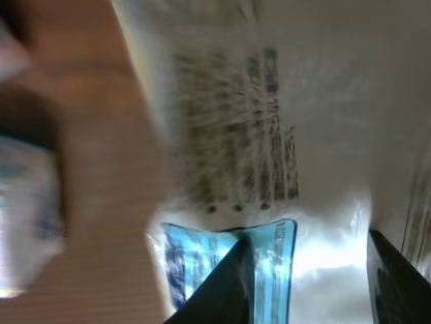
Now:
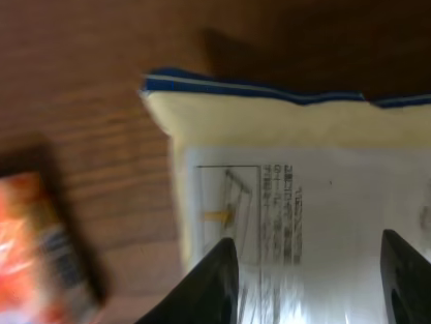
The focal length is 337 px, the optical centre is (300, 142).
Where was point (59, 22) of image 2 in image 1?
out of view
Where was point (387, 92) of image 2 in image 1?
out of view
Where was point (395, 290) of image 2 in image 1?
on the gripper
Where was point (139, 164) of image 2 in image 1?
out of view
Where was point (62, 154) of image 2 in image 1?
out of view
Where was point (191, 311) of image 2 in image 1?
on the gripper
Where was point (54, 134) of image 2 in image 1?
out of view
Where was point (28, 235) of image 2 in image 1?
out of view
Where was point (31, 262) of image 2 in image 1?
out of view
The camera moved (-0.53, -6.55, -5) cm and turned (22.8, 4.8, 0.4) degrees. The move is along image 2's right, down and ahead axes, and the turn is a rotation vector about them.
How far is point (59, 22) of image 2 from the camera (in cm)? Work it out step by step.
In image 1: out of view, so can't triangulate
Estimated depth ≈ 15.4 cm
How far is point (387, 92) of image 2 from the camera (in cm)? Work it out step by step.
In image 1: out of view, so can't triangulate
Estimated depth ≈ 15.3 cm
